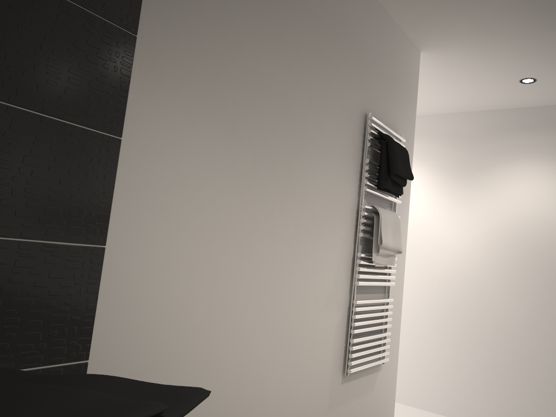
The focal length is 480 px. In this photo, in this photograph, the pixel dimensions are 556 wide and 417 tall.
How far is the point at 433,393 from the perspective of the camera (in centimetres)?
396

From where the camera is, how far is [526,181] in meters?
3.81

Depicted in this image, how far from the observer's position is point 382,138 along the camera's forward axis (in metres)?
2.52

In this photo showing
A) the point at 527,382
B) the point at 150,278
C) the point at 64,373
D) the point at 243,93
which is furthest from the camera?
the point at 527,382

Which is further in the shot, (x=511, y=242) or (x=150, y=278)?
(x=511, y=242)

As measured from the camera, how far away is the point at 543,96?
3631 millimetres

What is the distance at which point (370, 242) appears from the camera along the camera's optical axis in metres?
2.51

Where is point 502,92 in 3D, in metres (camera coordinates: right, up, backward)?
(1.70, 0.76, -3.64)

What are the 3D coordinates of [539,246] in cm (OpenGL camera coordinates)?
(200, -41, -369)

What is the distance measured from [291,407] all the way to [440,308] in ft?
8.14

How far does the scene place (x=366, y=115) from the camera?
246cm

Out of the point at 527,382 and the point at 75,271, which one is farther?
the point at 527,382

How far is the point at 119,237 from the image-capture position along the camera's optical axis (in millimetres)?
1249

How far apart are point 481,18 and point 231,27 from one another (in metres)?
1.68

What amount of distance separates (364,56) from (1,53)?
5.86ft

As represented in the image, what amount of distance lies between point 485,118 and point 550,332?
1758 millimetres

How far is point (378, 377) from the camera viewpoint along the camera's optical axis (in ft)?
8.62

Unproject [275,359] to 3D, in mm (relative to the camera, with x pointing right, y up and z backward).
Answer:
(-11, -633, -1829)

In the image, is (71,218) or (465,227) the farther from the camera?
(465,227)

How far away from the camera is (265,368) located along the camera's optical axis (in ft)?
5.84

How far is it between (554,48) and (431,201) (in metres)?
1.67

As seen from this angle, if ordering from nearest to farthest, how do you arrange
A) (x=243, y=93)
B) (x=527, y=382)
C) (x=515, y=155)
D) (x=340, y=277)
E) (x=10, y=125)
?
(x=10, y=125) → (x=243, y=93) → (x=340, y=277) → (x=527, y=382) → (x=515, y=155)

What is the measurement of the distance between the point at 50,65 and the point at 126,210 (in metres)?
0.40
